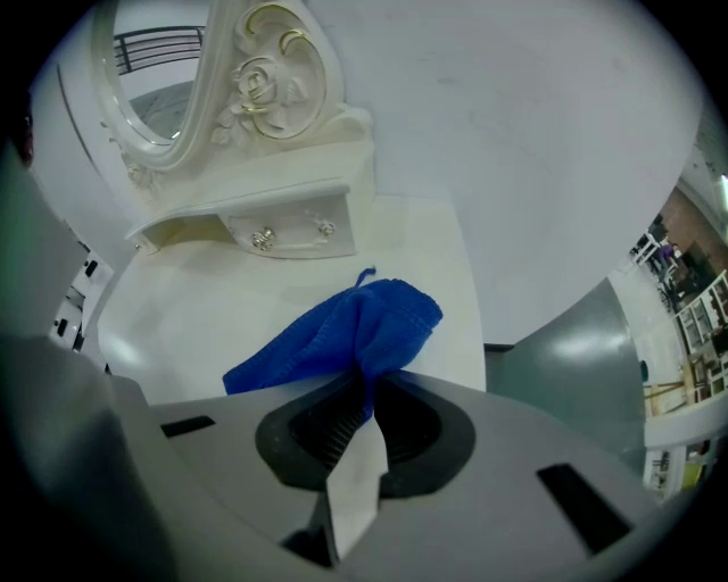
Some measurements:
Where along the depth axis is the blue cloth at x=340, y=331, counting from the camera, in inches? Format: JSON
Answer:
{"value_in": 4.2}
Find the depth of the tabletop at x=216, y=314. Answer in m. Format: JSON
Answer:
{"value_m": 0.162}
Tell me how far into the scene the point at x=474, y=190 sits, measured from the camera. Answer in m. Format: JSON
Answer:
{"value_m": 0.230}
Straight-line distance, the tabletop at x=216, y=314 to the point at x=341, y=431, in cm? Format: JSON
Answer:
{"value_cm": 18.7}
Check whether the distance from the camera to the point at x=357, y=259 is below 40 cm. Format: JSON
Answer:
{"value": true}
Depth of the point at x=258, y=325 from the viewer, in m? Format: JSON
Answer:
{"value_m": 0.151}
